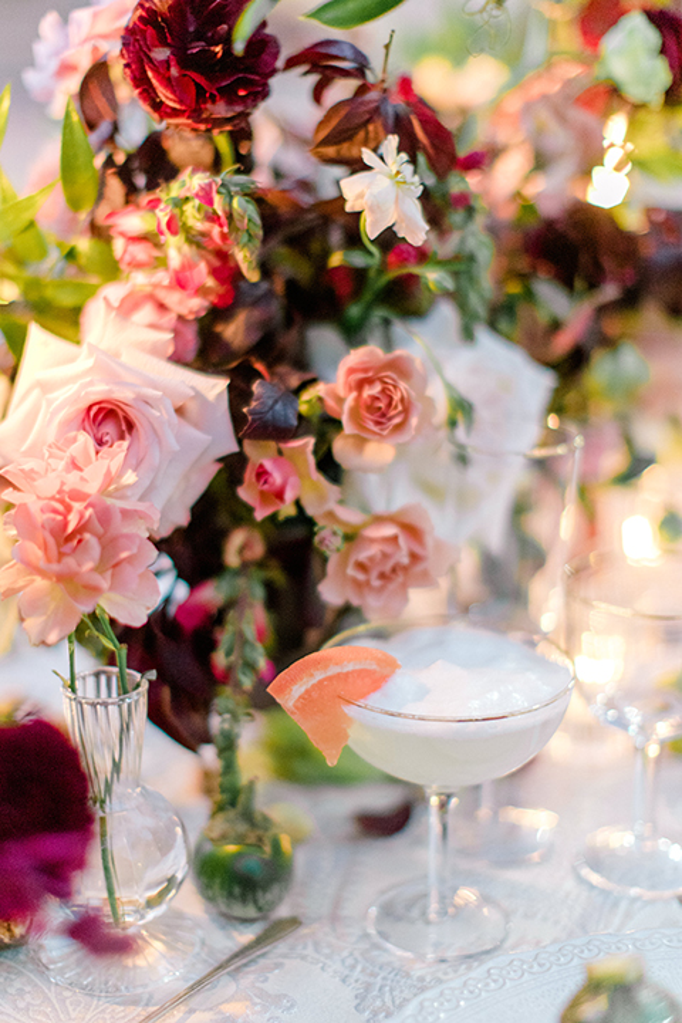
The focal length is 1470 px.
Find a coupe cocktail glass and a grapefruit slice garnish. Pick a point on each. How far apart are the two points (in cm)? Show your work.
Coupe cocktail glass: at (452, 769), depth ≈ 59.5 cm
Grapefruit slice garnish: at (328, 689), depth ≈ 58.9 cm
Offset across the image ≈ 6.0 cm
Depth offset = 59.5 − 58.9 = 0.6 cm
Straight-line distance = √(offset across the image² + depth offset²) = √(6.0² + 0.6²) = 6.0 cm
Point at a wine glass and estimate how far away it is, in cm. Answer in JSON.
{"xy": [512, 587], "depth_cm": 75.6}
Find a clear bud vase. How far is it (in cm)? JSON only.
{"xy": [122, 847], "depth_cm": 58.8}
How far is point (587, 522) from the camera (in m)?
0.870
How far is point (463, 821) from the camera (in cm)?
72.0
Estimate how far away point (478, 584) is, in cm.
76.5
